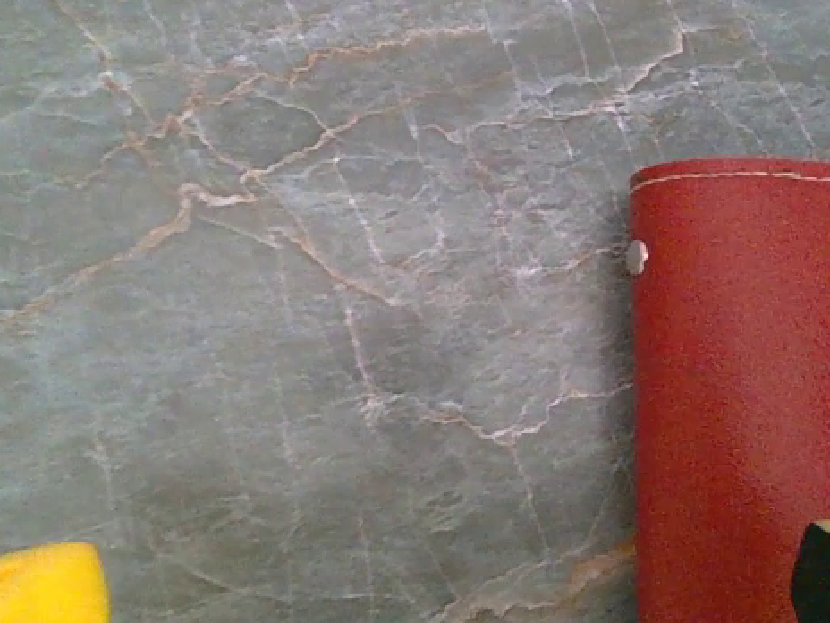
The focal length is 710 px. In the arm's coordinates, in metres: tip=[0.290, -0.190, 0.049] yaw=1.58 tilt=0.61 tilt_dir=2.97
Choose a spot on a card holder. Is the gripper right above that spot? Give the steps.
Card holder: at (805, 369)
Where the gripper would land: (425, 514)
Gap right in the picture ≈ 0.062 m
Gap up in the picture ≈ 0.025 m
Picture right, in the arm's axes = (cos(yaw), sin(yaw)) = (cos(1.58), sin(1.58)) = (-0.009, 1.000)
Picture up, in the arm's axes = (-sin(yaw), cos(yaw)) = (-1.000, -0.009)
Move = gap right × picture right + gap up × picture up = 0.062 × (-0.009, 1.000) + 0.025 × (-1.000, -0.009) = (-0.026, 0.062) m
Target = tip + move = (0.290, -0.190) + (-0.026, 0.062) = (0.264, -0.128) m
Distance to move = √((-0.026)² + 0.062²) = 0.067 m
Lined up (within 0.02 m)? 0.067 ≥ 0.02, so no
